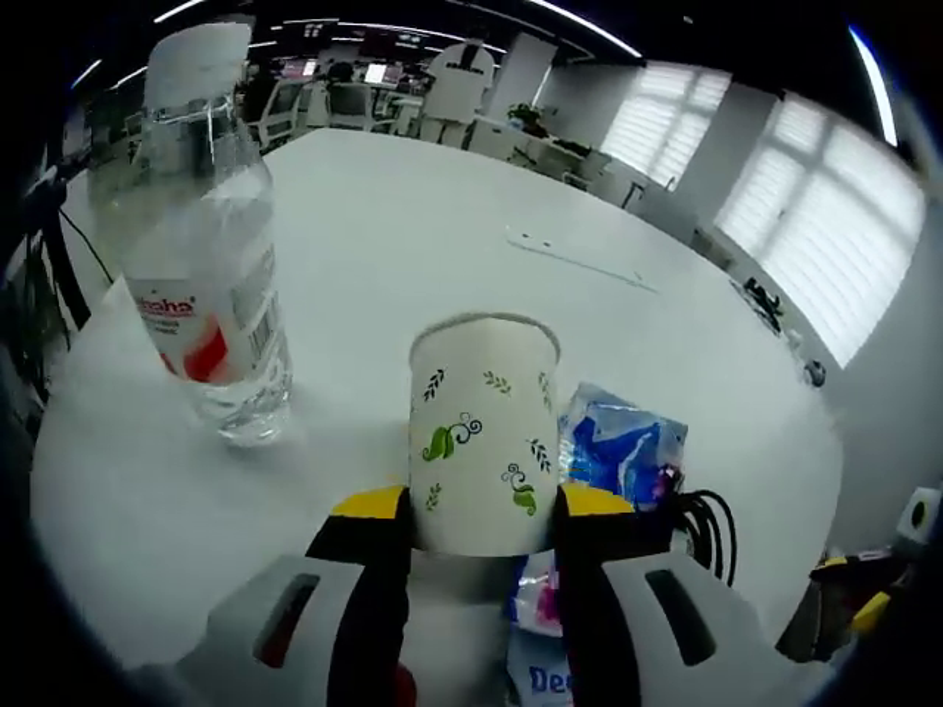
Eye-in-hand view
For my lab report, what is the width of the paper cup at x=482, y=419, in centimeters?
around 5.2 cm
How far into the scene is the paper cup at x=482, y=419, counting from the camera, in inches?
around 3.7 in
